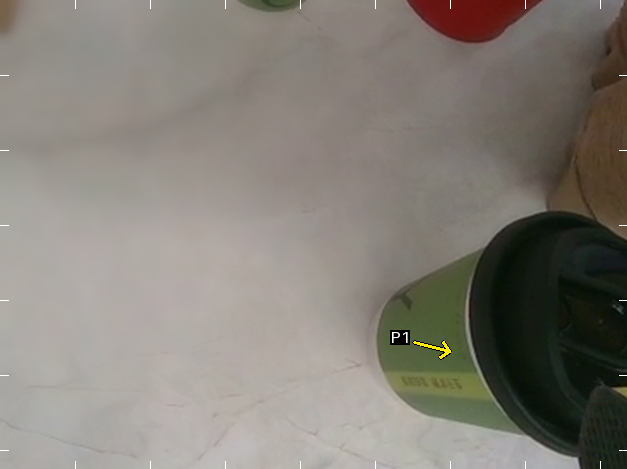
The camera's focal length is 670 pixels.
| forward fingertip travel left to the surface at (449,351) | 12.9 cm |
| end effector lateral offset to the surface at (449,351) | right by 7.6 cm |
